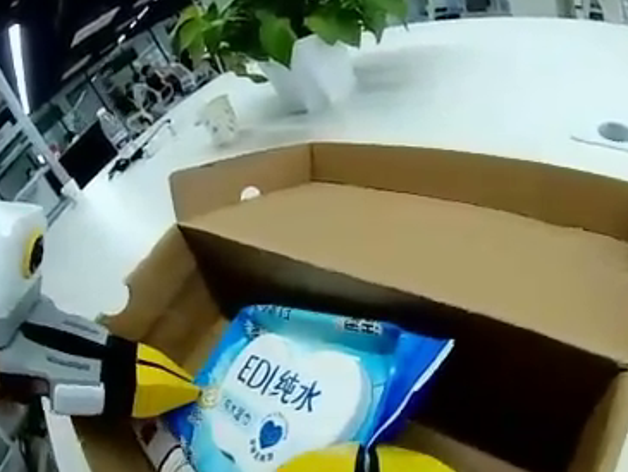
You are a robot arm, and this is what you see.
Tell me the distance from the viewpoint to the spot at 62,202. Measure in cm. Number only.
173.5
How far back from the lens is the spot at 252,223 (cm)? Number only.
24.1
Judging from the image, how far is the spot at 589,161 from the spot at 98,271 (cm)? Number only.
68.4
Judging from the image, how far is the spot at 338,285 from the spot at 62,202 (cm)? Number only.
217.0
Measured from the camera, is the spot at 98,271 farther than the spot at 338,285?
Yes
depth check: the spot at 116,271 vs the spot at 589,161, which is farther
spot at 116,271
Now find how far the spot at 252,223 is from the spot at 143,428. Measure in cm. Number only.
16.5
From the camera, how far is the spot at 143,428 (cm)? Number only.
21.1
